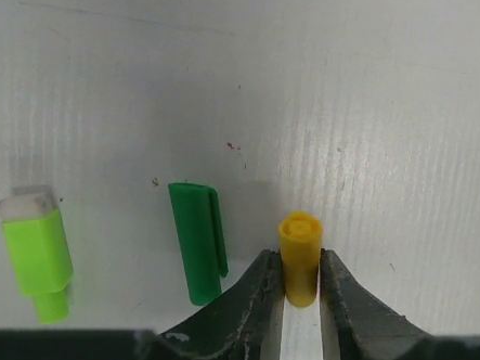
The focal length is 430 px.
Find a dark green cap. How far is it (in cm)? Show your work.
Position in the image: (194, 202)
Endpoints: (180, 245), (223, 237)
Size in the image = sqrt((223 - 180)^2 + (245 - 237)^2) = 44 px
True size ≈ 1.4 cm
Distance = focal length * true size / size in the image = 430 * 1.4 / 44 = 13.7 cm
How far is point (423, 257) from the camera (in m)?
0.163
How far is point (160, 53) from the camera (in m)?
0.127
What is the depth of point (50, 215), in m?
0.128
